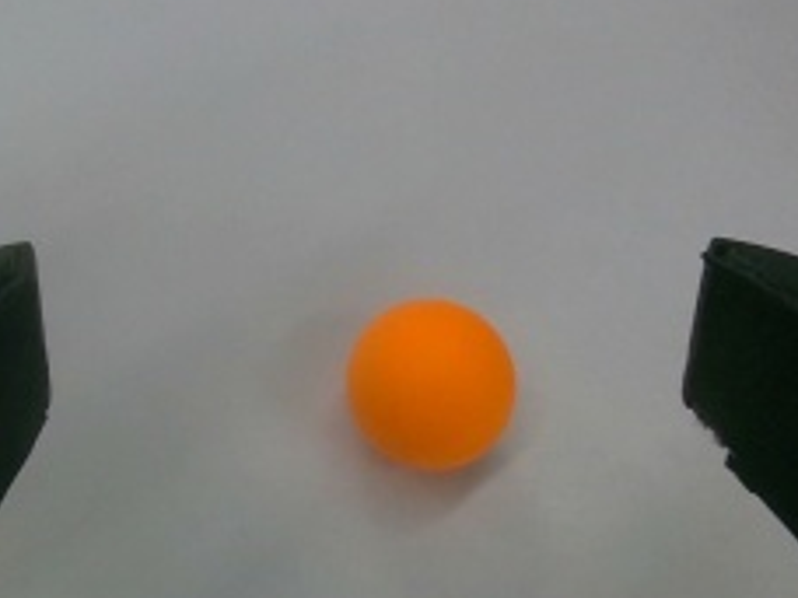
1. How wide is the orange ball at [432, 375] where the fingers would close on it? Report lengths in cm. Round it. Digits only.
4
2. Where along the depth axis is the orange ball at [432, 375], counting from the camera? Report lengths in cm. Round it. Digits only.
17
